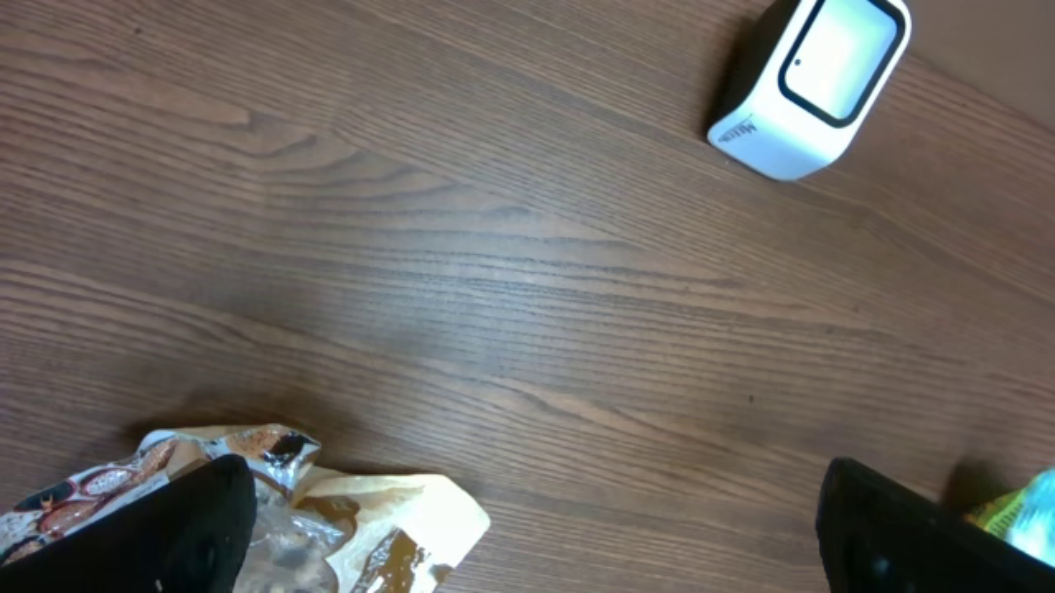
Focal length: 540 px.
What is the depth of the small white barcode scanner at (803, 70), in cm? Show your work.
Real size ~ 10.1 cm
Opposite edges: (749, 39), (869, 109)
Apparent size = sqrt((869 - 749)**2 + (109 - 39)**2) = 139 px
Depth = focal length * real size / apparent size = 540 * 10.1 / 139 = 39.2 cm
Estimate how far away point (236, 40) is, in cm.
32.7
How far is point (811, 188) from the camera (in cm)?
45.4
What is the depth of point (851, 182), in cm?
46.7
